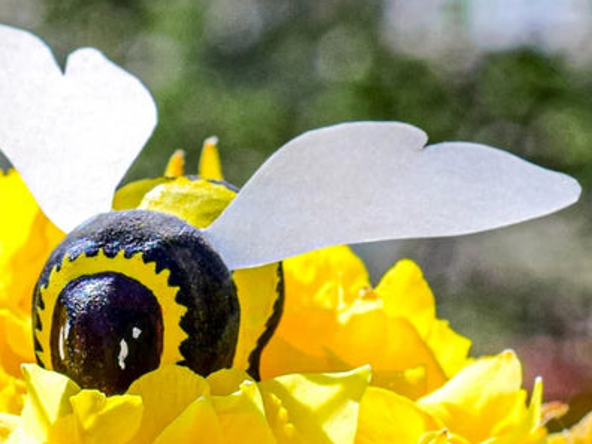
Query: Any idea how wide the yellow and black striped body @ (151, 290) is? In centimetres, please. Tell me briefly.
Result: The yellow and black striped body @ (151, 290): about 2.4cm.
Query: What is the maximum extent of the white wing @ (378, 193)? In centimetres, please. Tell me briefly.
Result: Roughly 3.6cm at its longest.
